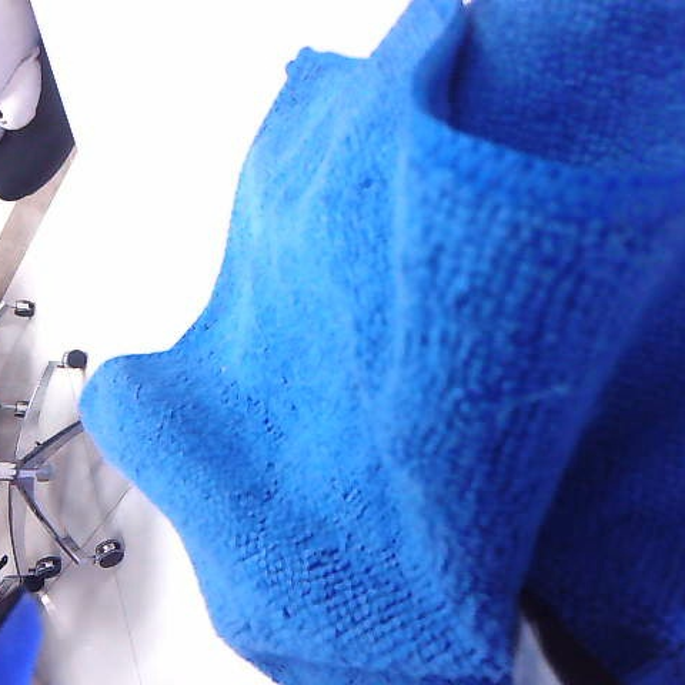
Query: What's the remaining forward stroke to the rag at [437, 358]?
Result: 2.0 cm.
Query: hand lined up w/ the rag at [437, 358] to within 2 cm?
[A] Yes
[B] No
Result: B
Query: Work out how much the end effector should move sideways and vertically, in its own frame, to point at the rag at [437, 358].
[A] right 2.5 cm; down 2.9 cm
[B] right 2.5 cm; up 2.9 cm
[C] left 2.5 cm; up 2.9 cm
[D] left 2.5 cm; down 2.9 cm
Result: B
